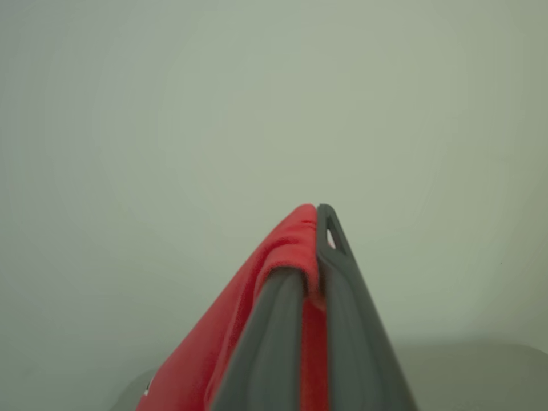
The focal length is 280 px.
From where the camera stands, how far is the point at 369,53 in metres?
0.358

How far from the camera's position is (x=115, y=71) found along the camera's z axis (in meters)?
0.370

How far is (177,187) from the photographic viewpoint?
425mm

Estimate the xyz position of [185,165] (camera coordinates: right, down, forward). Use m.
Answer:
(-0.125, -0.057, 0.415)

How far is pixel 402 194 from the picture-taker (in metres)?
0.445

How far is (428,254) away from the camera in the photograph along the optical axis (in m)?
0.502

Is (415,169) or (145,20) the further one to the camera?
(415,169)

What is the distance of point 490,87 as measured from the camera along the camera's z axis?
38.2 cm

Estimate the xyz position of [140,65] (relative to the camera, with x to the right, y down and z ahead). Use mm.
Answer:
(-168, -177, 367)

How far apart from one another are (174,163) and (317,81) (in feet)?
0.749

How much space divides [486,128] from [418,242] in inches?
8.54

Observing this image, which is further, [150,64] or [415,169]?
[415,169]

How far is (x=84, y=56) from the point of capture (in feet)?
1.203

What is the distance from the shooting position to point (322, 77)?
366 millimetres

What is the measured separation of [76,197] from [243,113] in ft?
0.885

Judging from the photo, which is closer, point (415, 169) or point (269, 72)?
point (269, 72)

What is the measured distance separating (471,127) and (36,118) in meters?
0.620

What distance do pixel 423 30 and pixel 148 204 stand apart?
456 millimetres

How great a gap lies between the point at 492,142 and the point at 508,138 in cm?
2.9

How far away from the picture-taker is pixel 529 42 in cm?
36.8

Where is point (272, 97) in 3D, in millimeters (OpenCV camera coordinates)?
(-1, -144, 376)
